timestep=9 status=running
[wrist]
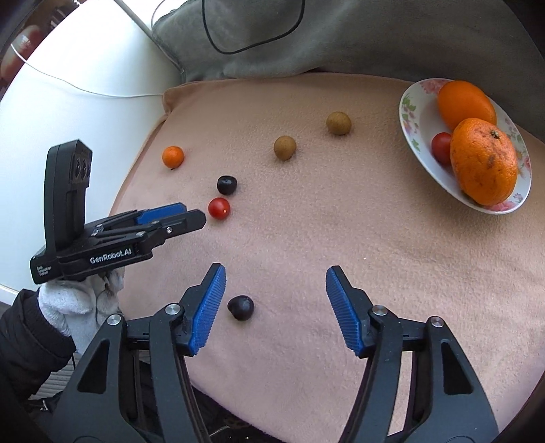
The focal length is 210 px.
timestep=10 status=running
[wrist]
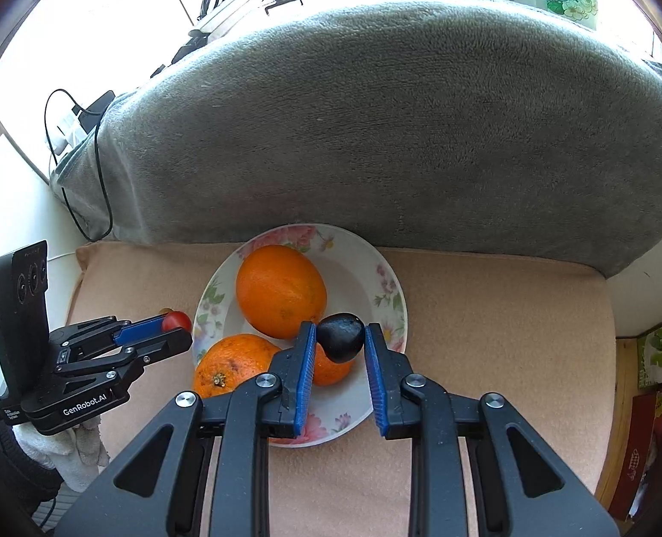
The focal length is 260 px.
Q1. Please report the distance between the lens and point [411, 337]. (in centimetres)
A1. 18.2 cm

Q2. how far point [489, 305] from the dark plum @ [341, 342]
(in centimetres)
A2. 13.1 cm

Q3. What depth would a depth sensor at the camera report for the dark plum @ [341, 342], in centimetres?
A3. 11.1 cm

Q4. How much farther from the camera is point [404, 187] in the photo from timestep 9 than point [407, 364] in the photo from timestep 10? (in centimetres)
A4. 8.2 cm

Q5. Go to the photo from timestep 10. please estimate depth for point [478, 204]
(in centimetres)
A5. 13.6 cm

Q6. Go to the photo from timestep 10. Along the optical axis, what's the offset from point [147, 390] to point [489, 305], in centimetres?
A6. -5.3 cm

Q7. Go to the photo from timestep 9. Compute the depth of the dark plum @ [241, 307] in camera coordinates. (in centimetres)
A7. 16.8 cm

